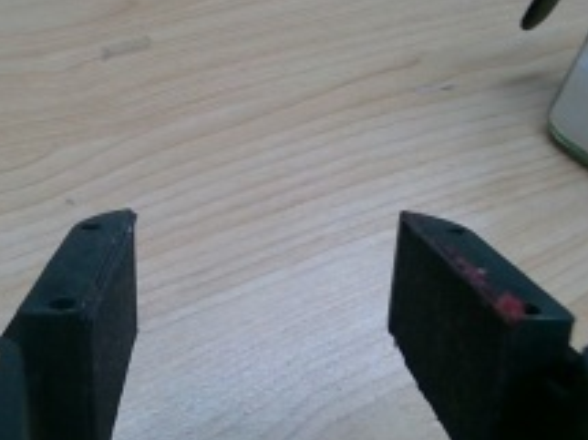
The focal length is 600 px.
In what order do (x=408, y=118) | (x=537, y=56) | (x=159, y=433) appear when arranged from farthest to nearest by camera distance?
(x=537, y=56)
(x=408, y=118)
(x=159, y=433)

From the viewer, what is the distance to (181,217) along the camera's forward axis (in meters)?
0.177

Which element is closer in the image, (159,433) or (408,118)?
(159,433)

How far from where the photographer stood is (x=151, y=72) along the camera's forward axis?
230 mm

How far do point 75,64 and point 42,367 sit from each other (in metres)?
0.187

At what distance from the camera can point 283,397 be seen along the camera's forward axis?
0.141m

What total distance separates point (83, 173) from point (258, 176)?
5.7 centimetres

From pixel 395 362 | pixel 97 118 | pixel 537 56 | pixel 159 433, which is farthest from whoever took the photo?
pixel 537 56

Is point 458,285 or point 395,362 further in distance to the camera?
point 395,362

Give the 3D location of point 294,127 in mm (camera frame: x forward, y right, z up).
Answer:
(217, -1, 33)

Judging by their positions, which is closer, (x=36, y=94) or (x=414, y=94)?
(x=36, y=94)

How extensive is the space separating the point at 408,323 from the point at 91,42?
0.198 m

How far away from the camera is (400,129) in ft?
0.731

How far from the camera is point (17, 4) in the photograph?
255 mm

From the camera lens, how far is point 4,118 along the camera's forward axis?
198 mm

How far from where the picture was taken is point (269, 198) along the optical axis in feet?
0.616

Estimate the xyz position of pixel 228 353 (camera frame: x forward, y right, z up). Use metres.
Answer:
(0.147, -0.017, -0.033)

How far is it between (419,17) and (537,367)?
0.244 meters

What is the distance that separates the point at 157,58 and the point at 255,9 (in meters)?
0.062

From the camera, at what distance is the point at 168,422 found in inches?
5.18

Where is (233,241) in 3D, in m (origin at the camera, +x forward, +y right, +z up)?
(0.173, -0.018, -0.006)

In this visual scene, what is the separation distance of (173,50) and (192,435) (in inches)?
6.52

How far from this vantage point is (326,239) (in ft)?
0.588
